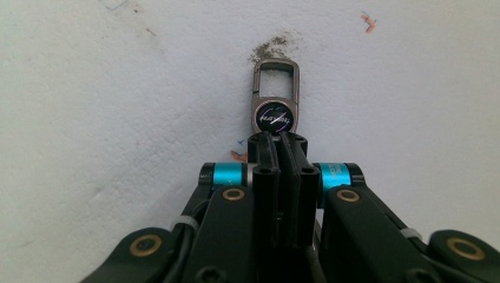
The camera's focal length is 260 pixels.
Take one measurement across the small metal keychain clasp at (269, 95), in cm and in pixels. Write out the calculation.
True size: about 2.1 cm
Opposite edges: (253, 95), (298, 97)
Apparent size = sqrt((298 - 253)^2 + (97 - 95)^2) = 45 px
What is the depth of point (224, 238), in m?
0.06
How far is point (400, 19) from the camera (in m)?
0.14
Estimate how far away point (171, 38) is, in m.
0.13
